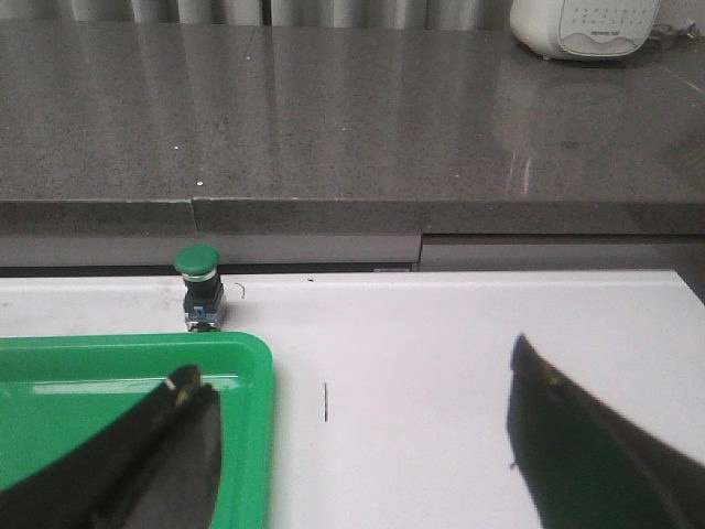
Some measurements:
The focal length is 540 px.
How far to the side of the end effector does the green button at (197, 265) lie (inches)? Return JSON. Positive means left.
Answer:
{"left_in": 5.3}
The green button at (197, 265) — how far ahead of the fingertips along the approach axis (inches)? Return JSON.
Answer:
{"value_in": 13.1}
